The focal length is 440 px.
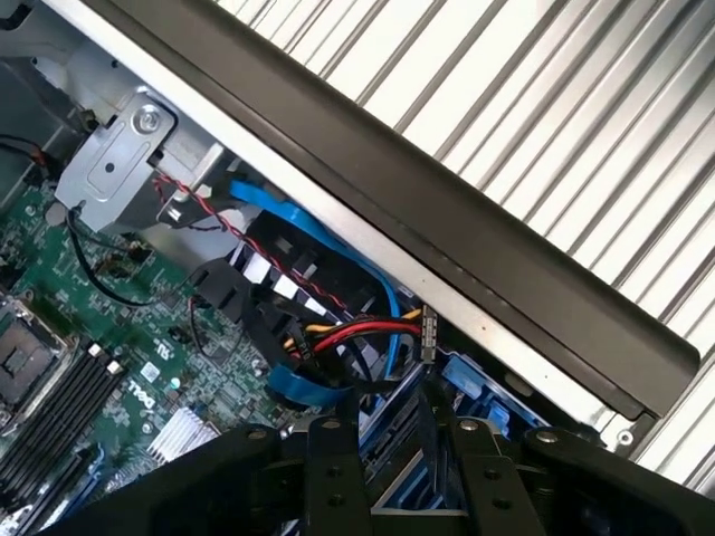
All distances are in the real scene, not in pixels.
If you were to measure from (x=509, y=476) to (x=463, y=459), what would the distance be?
0.42 inches

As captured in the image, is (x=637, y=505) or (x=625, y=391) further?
(x=625, y=391)

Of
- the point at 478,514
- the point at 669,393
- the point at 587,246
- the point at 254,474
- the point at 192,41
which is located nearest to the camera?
the point at 478,514

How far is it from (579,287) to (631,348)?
0.028 metres

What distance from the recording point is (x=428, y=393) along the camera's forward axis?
0.141 m

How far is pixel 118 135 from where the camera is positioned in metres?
0.271

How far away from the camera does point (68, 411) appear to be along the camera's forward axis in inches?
13.69

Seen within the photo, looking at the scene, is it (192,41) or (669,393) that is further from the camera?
(192,41)

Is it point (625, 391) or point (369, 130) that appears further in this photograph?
point (369, 130)

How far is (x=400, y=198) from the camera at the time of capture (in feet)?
0.567

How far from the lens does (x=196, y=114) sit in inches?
7.48

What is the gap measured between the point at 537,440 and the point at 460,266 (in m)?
0.077

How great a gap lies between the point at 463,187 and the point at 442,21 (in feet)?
0.827

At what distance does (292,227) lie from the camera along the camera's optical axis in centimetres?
25.0

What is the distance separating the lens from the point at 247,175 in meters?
0.208

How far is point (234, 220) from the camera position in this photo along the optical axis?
0.258 m

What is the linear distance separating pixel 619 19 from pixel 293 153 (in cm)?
31.6

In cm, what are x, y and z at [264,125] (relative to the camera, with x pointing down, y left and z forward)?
(-6.2, 3.9, 18.5)

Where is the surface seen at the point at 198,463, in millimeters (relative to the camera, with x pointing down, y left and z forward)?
(39, 33, 90)

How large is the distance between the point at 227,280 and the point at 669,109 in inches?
13.58

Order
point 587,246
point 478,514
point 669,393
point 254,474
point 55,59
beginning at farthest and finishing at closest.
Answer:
point 587,246, point 55,59, point 669,393, point 254,474, point 478,514

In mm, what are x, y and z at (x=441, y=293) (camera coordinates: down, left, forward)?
(8, -32, 169)

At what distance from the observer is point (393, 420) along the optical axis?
0.615 feet
